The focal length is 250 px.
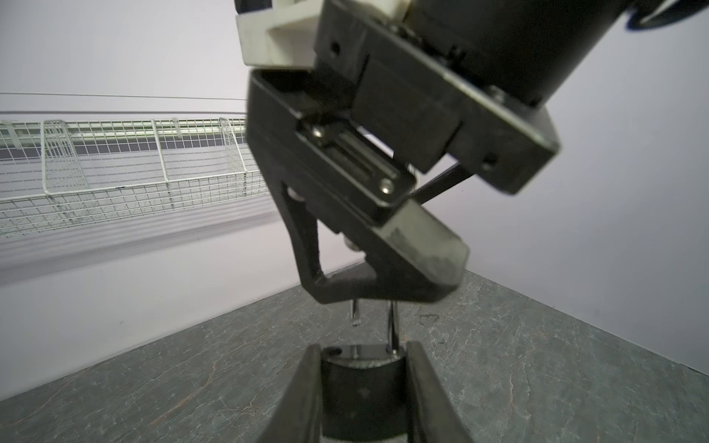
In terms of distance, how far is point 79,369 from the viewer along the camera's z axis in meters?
0.449

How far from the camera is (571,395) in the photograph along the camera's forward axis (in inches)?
14.09

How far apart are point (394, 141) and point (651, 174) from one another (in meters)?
0.619

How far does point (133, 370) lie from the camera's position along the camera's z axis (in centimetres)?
43.6

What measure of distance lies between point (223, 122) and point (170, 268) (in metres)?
0.309

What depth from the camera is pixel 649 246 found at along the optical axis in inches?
17.20

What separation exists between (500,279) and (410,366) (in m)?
0.679

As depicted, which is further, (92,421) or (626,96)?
(626,96)

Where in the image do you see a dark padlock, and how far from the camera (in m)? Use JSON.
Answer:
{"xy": [362, 387], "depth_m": 0.085}

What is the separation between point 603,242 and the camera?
0.485 meters

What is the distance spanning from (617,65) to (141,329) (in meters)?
1.028

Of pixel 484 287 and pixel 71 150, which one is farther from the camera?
pixel 484 287

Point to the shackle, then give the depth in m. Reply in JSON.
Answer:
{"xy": [391, 329], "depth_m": 0.096}

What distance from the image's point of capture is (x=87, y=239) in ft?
1.467

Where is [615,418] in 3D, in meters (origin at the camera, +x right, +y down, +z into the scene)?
(0.339, 0.248, 0.328)

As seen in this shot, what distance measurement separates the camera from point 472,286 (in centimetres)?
62.2

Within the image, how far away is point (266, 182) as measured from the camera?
7.6 centimetres

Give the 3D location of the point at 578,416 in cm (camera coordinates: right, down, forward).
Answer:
(29.4, 24.9, 33.3)

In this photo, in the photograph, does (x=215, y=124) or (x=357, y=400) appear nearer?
(x=357, y=400)
